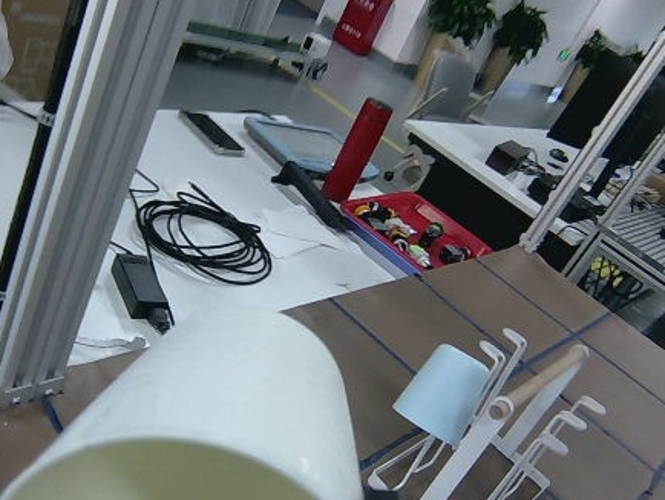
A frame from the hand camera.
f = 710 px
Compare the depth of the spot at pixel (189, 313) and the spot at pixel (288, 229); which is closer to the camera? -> spot at pixel (189, 313)
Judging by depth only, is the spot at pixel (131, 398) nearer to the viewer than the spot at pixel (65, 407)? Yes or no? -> Yes.
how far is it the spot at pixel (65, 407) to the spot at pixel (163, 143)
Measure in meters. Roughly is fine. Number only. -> 0.84
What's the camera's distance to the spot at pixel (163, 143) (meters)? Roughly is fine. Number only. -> 1.39
